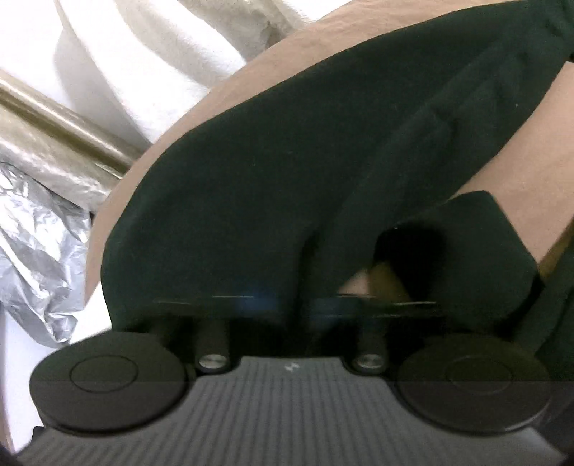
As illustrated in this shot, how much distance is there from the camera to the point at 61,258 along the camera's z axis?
1.778 feet

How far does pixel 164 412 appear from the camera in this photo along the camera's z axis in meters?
0.043

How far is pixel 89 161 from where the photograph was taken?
666 millimetres

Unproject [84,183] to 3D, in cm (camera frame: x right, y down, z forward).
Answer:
(-62.1, -16.2, 62.1)

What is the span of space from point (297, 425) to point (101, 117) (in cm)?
101.3

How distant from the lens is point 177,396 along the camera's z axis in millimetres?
48

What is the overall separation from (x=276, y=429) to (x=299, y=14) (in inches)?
19.82

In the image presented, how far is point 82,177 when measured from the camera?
0.619m

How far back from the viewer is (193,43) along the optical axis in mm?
371

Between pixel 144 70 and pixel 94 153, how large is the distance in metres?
0.459

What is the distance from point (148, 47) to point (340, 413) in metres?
0.594

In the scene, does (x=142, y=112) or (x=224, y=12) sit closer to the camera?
(x=224, y=12)

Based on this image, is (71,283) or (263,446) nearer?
(263,446)

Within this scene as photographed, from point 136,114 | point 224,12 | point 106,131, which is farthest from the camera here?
point 106,131

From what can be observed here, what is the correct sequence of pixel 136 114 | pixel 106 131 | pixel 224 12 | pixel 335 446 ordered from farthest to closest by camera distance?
pixel 106 131
pixel 136 114
pixel 224 12
pixel 335 446

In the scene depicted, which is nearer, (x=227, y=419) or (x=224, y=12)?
(x=227, y=419)

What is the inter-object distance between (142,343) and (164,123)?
22.48 inches

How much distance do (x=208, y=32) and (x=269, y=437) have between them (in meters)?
0.537

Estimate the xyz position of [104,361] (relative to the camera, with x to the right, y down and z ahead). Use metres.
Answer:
(-0.050, 0.034, 0.054)

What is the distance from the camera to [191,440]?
0.038m

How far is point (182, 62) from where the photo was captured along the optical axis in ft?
1.343

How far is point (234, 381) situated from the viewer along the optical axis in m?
0.056

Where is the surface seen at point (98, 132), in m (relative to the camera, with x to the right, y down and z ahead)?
(-0.652, -0.356, 0.685)
